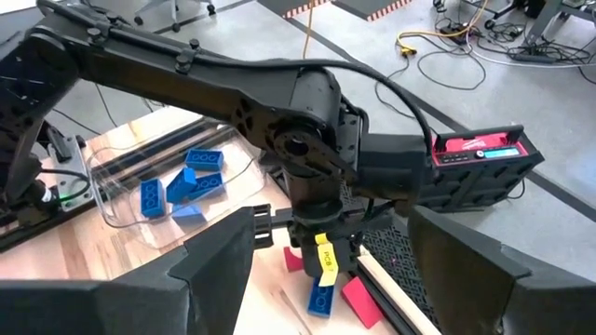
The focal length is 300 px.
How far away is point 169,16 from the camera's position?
8.476 ft

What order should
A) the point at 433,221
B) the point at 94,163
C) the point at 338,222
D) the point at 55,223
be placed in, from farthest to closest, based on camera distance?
the point at 94,163, the point at 55,223, the point at 338,222, the point at 433,221

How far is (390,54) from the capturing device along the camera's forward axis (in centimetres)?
225.9

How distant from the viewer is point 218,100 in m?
0.237

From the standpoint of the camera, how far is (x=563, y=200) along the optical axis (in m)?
1.474

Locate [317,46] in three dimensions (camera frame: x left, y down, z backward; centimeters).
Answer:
(-11.5, -95.0, -234.2)

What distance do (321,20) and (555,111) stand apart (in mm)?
1837

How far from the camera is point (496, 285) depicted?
0.207 ft

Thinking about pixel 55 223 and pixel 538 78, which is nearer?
pixel 55 223

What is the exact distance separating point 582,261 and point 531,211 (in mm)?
269

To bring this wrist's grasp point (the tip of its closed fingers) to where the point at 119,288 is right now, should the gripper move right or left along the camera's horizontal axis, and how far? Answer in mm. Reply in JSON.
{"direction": "left", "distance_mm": 35}

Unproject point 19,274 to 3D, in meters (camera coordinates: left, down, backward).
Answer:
(0.444, 0.165, -0.466)

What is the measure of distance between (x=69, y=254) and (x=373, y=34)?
2.484m

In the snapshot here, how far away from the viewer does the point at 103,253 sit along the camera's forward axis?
18.98 inches

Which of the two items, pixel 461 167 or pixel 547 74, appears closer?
pixel 461 167

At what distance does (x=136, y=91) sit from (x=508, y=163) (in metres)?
1.316

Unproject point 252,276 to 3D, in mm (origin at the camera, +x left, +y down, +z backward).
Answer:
(75, 164, -456)

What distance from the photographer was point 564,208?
56.91 inches

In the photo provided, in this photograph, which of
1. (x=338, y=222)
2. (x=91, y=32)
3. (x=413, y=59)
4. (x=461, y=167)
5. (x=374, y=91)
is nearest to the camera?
(x=91, y=32)

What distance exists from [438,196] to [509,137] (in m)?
0.361

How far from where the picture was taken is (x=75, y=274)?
0.464 metres

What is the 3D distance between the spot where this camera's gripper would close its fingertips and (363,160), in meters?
0.170

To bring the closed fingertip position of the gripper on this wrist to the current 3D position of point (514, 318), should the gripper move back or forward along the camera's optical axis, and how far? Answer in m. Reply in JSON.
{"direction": "back", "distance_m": 0.050}

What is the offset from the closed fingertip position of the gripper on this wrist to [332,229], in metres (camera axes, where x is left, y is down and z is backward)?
(-0.022, 0.046, -0.210)

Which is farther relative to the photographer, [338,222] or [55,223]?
[55,223]

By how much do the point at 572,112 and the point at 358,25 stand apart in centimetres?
162.2

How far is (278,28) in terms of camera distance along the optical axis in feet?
8.216
